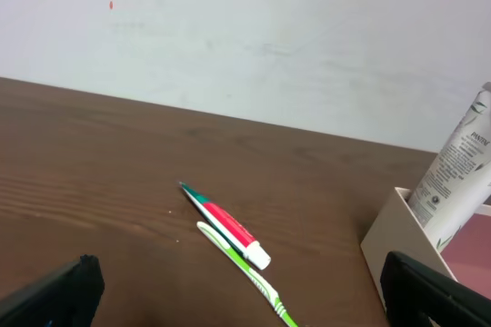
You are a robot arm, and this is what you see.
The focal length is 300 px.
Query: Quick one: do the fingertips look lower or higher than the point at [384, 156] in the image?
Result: lower
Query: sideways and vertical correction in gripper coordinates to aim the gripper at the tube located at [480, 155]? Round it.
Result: 21 cm to the right and 3 cm down
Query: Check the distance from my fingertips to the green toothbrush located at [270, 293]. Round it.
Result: roughly 20 cm
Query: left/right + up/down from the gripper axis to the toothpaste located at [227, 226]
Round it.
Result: 1 cm to the left and 13 cm down
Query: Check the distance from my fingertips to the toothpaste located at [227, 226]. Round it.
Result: roughly 23 cm
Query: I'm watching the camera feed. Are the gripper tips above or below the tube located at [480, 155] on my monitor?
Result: below
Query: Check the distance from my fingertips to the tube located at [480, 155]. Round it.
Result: roughly 26 cm
